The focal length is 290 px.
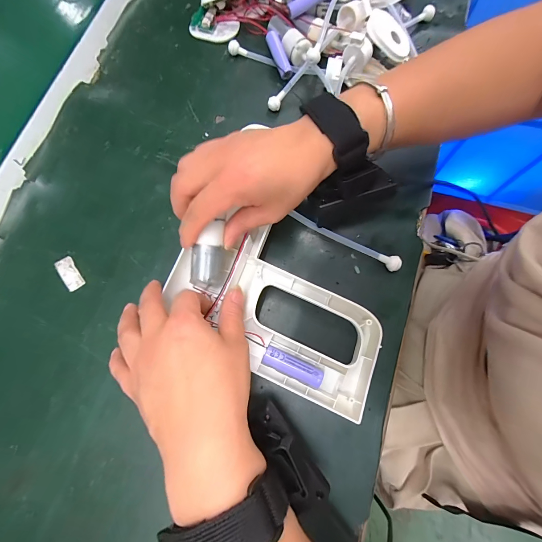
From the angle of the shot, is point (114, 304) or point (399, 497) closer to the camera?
point (114, 304)

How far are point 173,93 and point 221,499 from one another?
0.382 meters

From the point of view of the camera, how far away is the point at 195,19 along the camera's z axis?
35.2 cm

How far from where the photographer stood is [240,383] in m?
0.175

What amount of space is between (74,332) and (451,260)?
44.4cm

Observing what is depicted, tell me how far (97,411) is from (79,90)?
336 millimetres

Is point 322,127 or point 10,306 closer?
point 322,127

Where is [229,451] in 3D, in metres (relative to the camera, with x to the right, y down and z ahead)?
(-0.021, 0.092, 0.147)

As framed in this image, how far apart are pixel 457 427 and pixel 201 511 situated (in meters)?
0.288

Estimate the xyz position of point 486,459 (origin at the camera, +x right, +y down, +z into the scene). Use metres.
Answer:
(0.221, 0.193, 0.289)

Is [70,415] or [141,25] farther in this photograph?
[141,25]

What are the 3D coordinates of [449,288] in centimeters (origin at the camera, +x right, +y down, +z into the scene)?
(22.4, 2.2, 35.5)

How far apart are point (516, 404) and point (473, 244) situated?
270 millimetres

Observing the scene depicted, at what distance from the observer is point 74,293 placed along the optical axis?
27.4 cm

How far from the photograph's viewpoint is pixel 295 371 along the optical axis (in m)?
0.227

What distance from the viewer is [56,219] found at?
0.294 metres

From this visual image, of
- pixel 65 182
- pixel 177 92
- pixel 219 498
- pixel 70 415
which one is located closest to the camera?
pixel 219 498

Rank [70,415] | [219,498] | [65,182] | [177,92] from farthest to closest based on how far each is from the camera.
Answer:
[177,92] > [65,182] > [70,415] > [219,498]

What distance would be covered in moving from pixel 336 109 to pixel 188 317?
176 millimetres

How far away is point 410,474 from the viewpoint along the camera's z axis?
345 millimetres

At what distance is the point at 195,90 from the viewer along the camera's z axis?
0.334 meters

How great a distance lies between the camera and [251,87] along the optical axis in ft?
1.096

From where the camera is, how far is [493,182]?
536 mm
